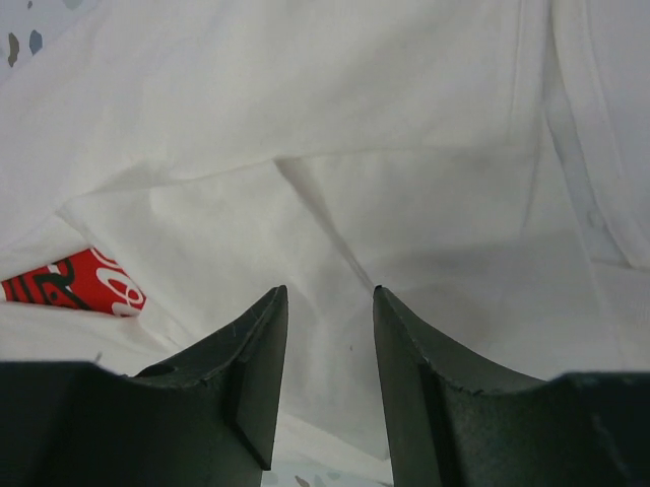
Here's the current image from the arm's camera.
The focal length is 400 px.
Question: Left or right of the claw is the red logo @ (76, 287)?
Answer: Going by the photo, left.

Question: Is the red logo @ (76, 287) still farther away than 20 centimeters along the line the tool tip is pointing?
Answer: No

